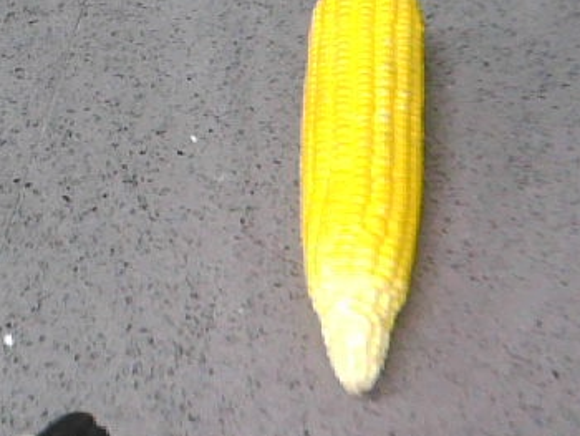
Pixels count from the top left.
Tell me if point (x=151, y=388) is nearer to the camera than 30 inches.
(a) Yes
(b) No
a
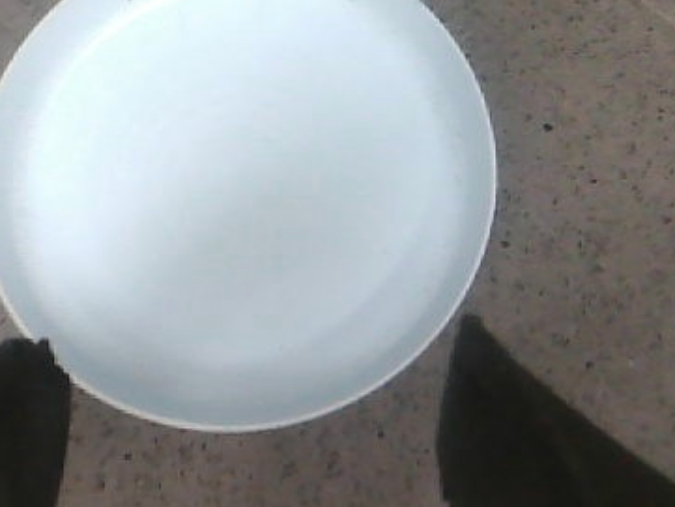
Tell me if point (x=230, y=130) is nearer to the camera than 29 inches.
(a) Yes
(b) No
a
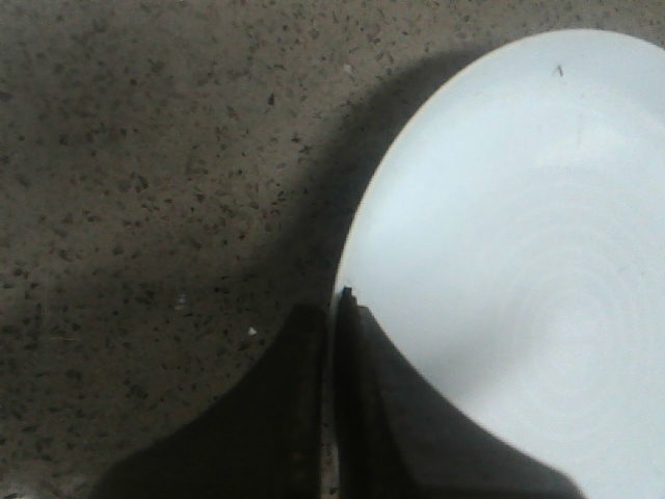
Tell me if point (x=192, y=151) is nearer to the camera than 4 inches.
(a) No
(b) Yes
a
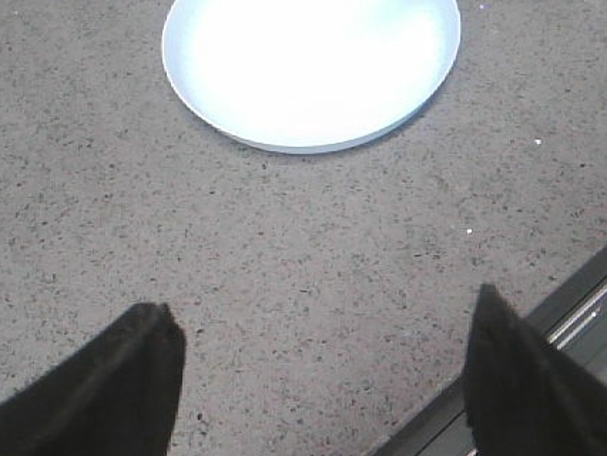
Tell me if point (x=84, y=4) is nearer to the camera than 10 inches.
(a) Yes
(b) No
b
